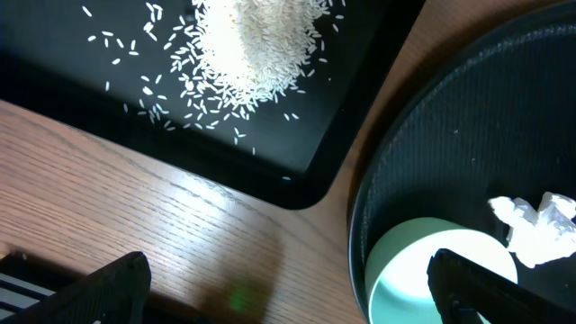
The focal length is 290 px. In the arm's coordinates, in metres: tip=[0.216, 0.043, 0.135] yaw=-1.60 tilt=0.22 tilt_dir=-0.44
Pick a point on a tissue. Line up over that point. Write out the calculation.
Tissue: pixel (541, 238)
Going straight down, the gripper lands at: (273, 158)
Gap right in the picture ≈ 0.231 m
Gap up in the picture ≈ -0.069 m
Picture right, in the arm's axes = (cos(yaw), sin(yaw)) = (cos(-1.60), sin(-1.60)) = (-0.029, -1.000)
Picture up, in the arm's axes = (-sin(yaw), cos(yaw)) = (1.000, -0.029)
Move = gap right × picture right + gap up × picture up = 0.231 × (-0.029, -1.000) + (-0.069) × (1.000, -0.029) = (-0.076, -0.229) m
Goal = tip + move = (0.216, 0.043) + (-0.076, -0.229) = (0.140, -0.186) m
Distance to move = √((-0.076)² + (-0.229)²) = 0.241 m
Lined up already (within 0.02 m)? 0.241 ≥ 0.02, so no
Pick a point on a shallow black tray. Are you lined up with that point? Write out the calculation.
Shallow black tray: pixel (57, 68)
Going straight down, the gripper lands at: (273, 158)
Gap right in the picture ≈ -0.153 m
Gap up in the picture ≈ 0.068 m
Picture right, in the arm's axes = (cos(yaw), sin(yaw)) = (cos(-1.60), sin(-1.60)) = (-0.029, -1.000)
Picture up, in the arm's axes = (-sin(yaw), cos(yaw)) = (1.000, -0.029)
Move = gap right × picture right + gap up × picture up = -0.153 × (-0.029, -1.000) + 0.068 × (1.000, -0.029) = (0.072, 0.151) m
Goal = tip + move = (0.216, 0.043) + (0.072, 0.151) = (0.288, 0.194) m
Distance to move = √(0.072² + 0.151²) = 0.167 m
Lined up (within 0.02 m)? 0.167 ≥ 0.02, so no
